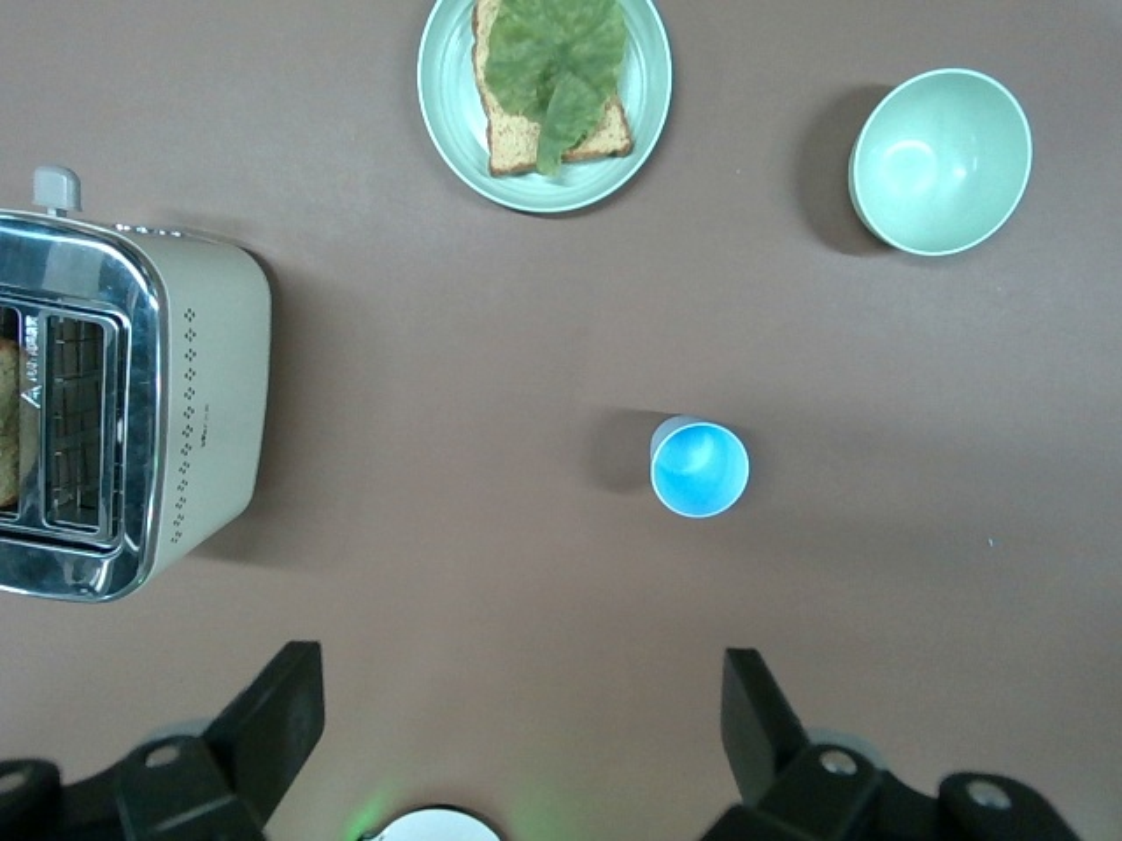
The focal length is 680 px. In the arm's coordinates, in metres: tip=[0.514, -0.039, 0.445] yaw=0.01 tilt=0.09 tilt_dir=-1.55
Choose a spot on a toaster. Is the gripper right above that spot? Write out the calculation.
Toaster: at (134, 325)
Spot straight below the gripper: (554, 410)
Error right in the picture ≈ -0.256 m
Error up in the picture ≈ 0.086 m
Picture right, in the arm's axes = (cos(yaw), sin(yaw)) = (cos(0.01), sin(0.01)) = (1.000, 0.010)
Picture up, in the arm's axes = (-sin(yaw), cos(yaw)) = (-0.010, 1.000)
Move = error right · picture right + error up · picture up = -0.256 · (1.000, 0.010) + 0.086 · (-0.010, 1.000) = (-0.257, 0.083) m
New position = tip + move = (0.514, -0.039) + (-0.257, 0.083) = (0.257, 0.044) m
Length of the move = √((-0.257)² + 0.083²) = 0.270 m
Lined up (within 0.02 m)? 0.270 ≥ 0.02, so no
